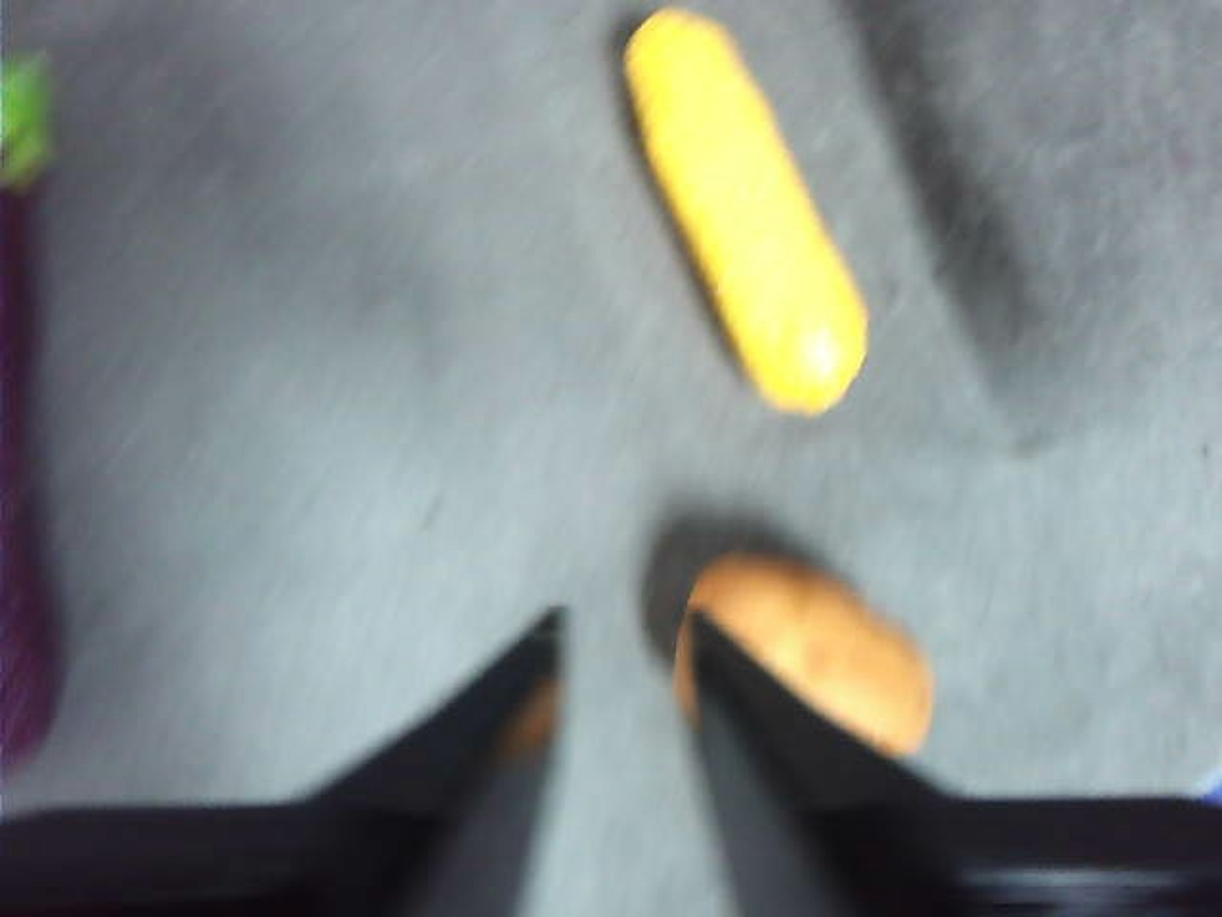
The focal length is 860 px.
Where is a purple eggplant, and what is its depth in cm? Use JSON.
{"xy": [27, 631], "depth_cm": 21.6}
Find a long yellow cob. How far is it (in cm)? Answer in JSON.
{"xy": [783, 287], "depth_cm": 27.2}
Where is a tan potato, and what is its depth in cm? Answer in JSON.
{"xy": [804, 625], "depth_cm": 25.4}
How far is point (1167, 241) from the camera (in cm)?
38.5
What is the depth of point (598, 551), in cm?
28.7
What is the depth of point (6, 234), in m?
0.228
